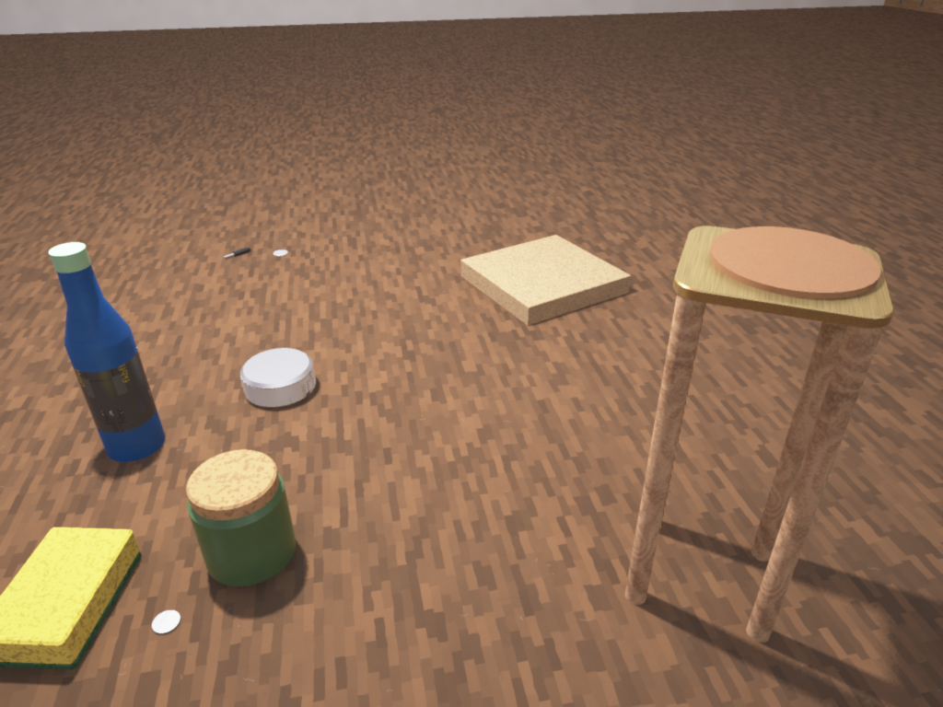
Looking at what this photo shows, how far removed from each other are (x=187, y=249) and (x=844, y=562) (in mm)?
1080

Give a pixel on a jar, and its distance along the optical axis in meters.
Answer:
(240, 517), 0.544 meters

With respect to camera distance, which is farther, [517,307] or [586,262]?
[586,262]

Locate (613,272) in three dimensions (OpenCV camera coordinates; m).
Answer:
(0.215, -0.122, 1.027)

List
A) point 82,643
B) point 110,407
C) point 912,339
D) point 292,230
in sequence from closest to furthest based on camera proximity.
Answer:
point 82,643
point 110,407
point 912,339
point 292,230

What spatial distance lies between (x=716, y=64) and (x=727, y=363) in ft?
7.142

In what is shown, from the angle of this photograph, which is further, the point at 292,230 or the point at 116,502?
the point at 292,230

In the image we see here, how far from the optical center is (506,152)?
5.466ft

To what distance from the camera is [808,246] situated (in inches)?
17.63

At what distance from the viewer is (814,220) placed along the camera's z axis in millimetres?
1277

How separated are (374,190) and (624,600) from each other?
108.5 cm

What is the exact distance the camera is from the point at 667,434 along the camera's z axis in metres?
0.468

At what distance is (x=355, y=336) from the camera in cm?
93.5

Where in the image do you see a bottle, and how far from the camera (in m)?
(106,361), 0.657 m

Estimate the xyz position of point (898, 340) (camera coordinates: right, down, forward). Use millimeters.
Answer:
(574, -18, 915)

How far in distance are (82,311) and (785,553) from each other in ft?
2.083

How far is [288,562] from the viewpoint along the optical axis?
59.9 centimetres

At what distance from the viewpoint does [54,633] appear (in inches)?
20.06

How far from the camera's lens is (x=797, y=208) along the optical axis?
133.0cm
